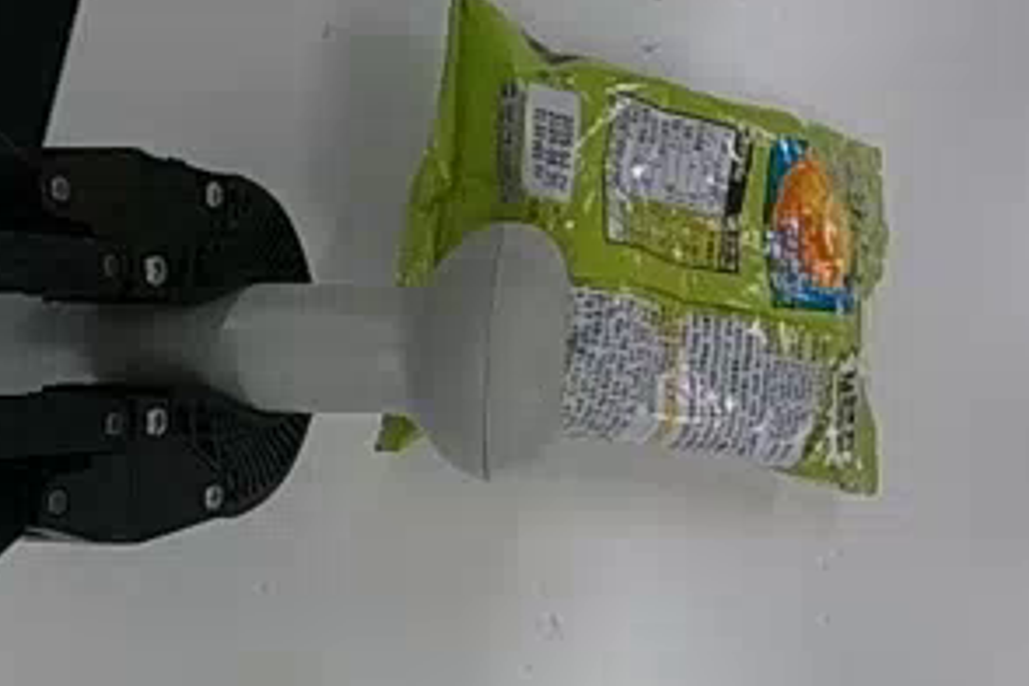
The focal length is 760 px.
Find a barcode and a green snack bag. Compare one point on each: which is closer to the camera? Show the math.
Barcode: at (551, 159), depth ≈ 25.9 cm
Green snack bag: at (705, 201), depth ≈ 28.8 cm
Comparison: 25.9 < 28.8
Closer: barcode
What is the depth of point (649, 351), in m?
0.269
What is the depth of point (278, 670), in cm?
27.5
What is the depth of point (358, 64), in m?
0.283
